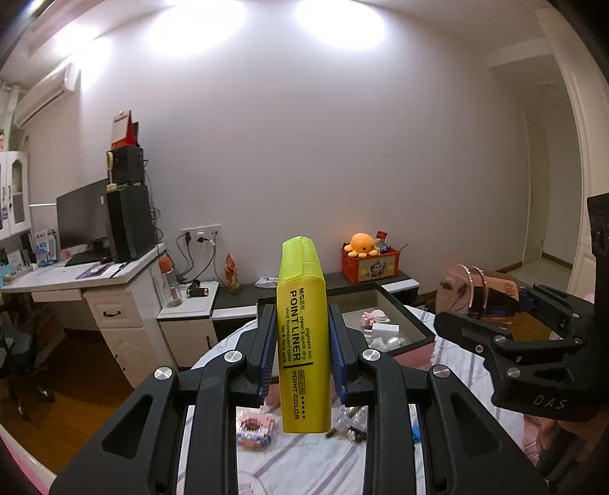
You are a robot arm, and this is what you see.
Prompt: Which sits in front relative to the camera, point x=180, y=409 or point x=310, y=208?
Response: Point x=180, y=409.

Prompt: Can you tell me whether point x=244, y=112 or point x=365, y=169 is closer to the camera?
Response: Point x=244, y=112.

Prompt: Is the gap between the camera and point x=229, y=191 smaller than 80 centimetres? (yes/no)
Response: No.

